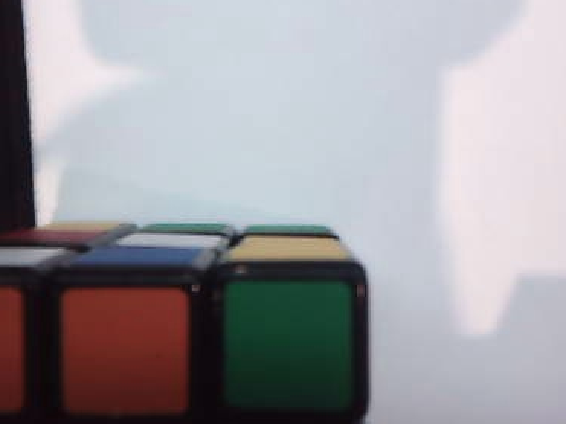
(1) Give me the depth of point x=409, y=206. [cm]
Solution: 13.8cm
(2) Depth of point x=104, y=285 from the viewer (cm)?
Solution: 8.2cm
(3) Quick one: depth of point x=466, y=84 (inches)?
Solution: 5.4in
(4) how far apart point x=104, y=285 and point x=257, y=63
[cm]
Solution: 6.8cm
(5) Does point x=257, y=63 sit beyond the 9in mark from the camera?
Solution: no
